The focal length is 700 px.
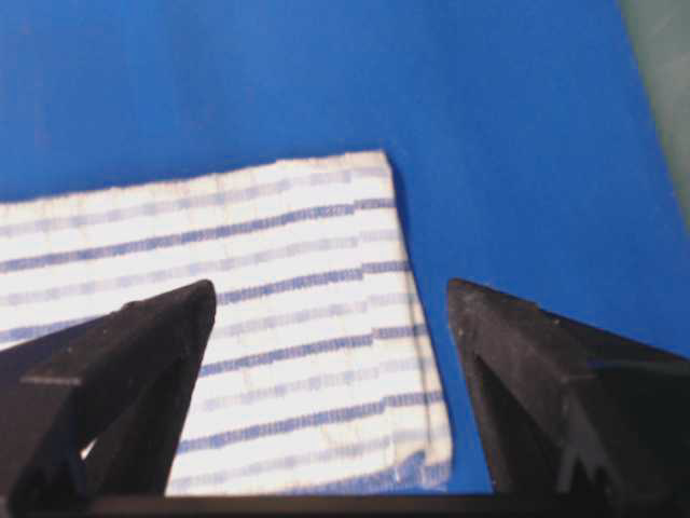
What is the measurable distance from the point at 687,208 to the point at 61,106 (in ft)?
0.92

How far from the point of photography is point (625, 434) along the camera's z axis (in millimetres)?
78

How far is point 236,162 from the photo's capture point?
0.30m

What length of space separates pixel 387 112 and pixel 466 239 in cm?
6.7

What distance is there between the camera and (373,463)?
27.4 centimetres

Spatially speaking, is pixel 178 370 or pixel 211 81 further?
pixel 211 81

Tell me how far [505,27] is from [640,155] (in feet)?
0.29

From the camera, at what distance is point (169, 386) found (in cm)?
13.1

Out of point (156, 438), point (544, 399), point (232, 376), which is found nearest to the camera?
point (544, 399)

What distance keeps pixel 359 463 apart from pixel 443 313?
7.1 cm

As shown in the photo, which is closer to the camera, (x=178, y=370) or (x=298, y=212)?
(x=178, y=370)

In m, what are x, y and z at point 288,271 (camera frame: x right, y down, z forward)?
(-0.021, 0.001, 0.287)

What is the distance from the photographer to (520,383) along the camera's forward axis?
0.11 metres

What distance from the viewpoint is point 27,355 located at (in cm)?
9.7

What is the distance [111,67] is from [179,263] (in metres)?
0.09

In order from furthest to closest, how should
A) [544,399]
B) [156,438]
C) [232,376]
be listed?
[232,376] → [156,438] → [544,399]

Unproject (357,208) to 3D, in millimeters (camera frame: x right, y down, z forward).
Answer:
(7, -25, 297)

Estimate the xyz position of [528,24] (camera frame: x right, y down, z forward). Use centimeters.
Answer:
(9.1, -11.8, 33.7)

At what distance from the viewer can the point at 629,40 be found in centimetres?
34.4

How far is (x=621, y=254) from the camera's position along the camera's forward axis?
0.31 meters

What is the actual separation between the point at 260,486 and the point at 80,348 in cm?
18.2

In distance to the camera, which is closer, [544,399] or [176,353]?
[544,399]

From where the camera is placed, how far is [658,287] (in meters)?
0.31
